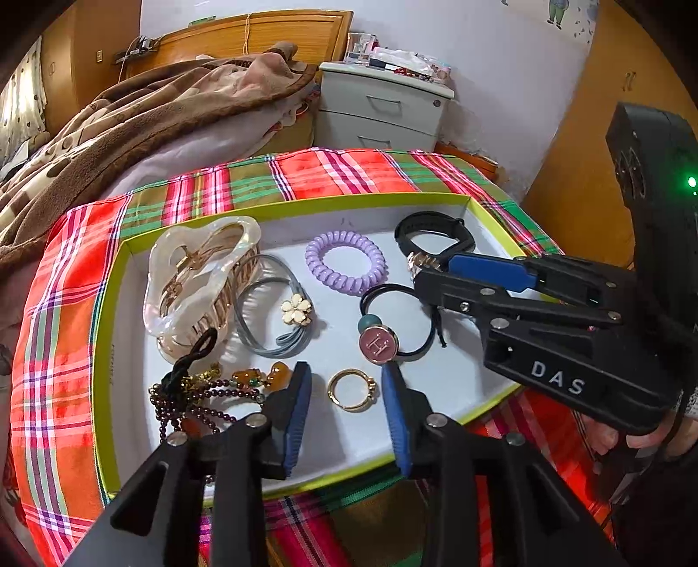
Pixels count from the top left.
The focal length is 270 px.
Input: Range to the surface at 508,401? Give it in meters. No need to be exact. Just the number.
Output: 0.14
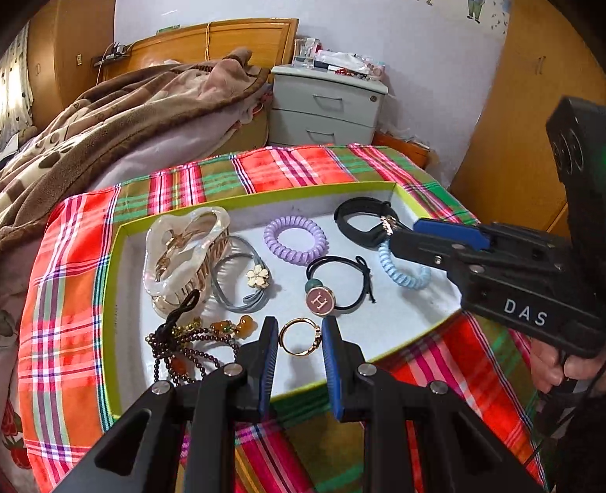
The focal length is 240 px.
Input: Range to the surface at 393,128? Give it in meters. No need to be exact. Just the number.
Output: 0.99
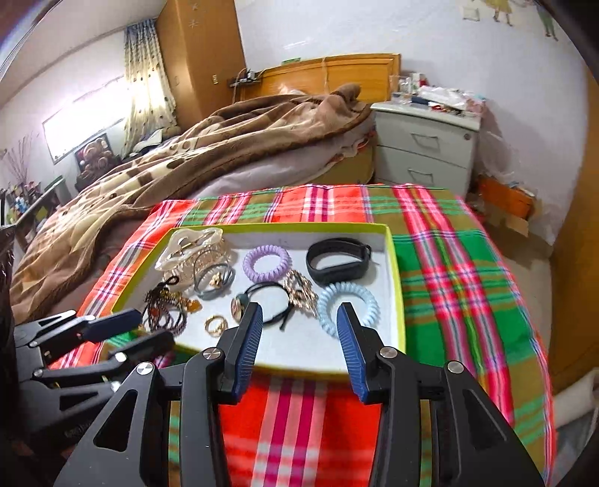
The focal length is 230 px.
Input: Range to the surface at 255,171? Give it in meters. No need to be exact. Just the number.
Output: 0.57
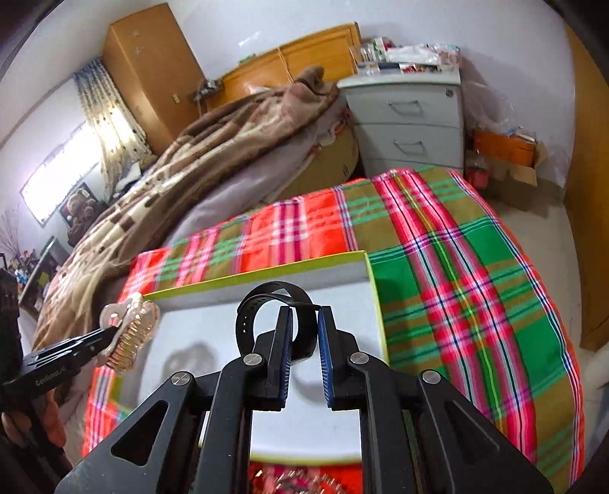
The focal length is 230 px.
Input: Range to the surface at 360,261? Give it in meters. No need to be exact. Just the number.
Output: 0.19
